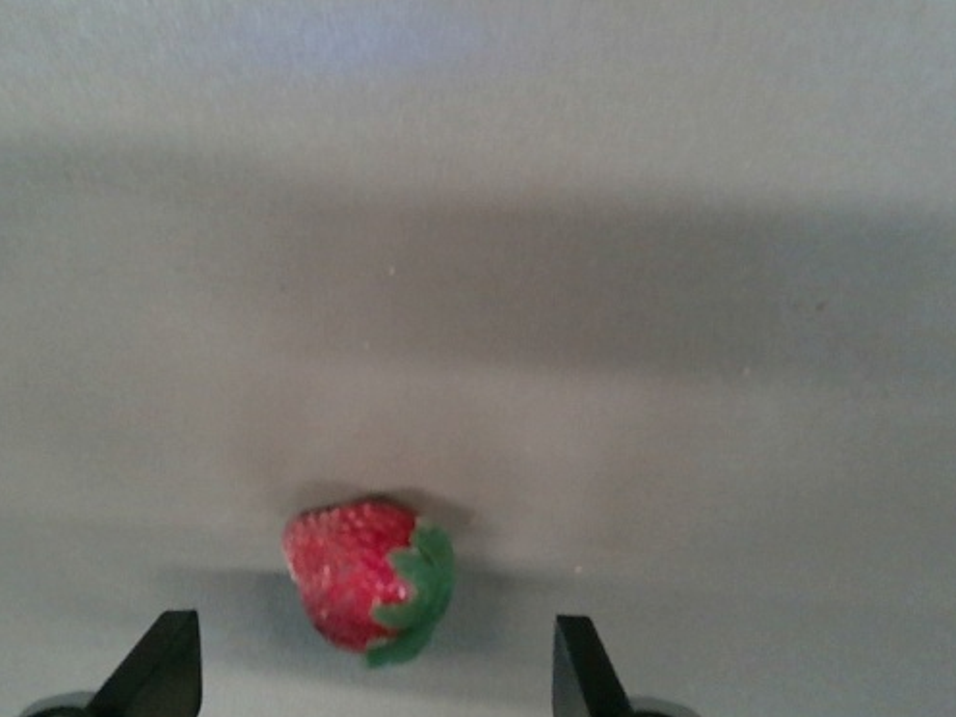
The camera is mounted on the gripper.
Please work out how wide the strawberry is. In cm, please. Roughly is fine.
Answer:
3 cm
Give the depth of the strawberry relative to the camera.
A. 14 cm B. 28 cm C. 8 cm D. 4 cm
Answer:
A
